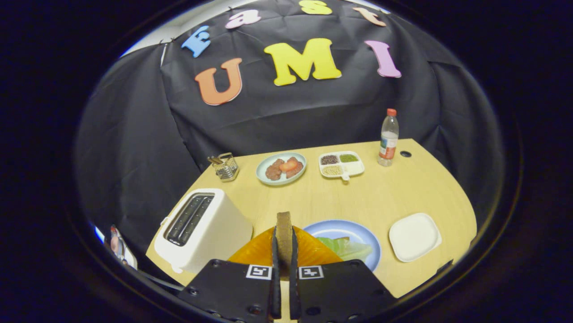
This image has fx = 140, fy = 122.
- depth order the spot at pixel (185, 240) vs the orange plate seen at (313, 251) - farther: spot at pixel (185, 240)
- the spot at pixel (185, 240) / the orange plate seen at (313, 251) distance (centimetres): 21.2
- farther one between the spot at pixel (192, 226) and the spot at pixel (249, 122): spot at pixel (249, 122)
- distance from the spot at pixel (304, 99) to the spot at pixel (249, 122) (centimetres): 34.0
- point-to-point distance the spot at pixel (192, 226)–the spot at pixel (225, 257) (centimetres): 9.1
- camera distance the spot at pixel (276, 109) minus the spot at pixel (381, 169) (centimetres): 26.7
